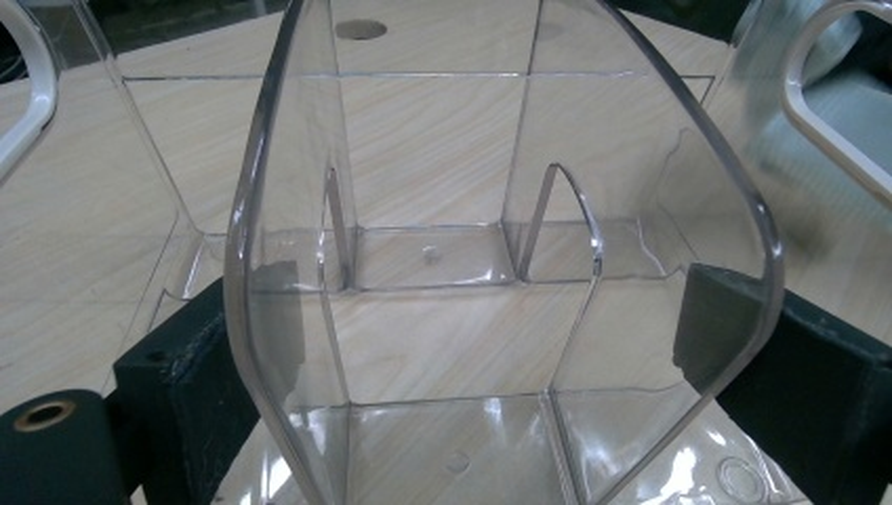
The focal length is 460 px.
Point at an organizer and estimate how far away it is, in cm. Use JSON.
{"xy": [505, 278], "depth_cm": 22.4}
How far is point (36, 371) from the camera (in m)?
0.18
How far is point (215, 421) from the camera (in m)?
0.06
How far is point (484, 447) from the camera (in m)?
0.17
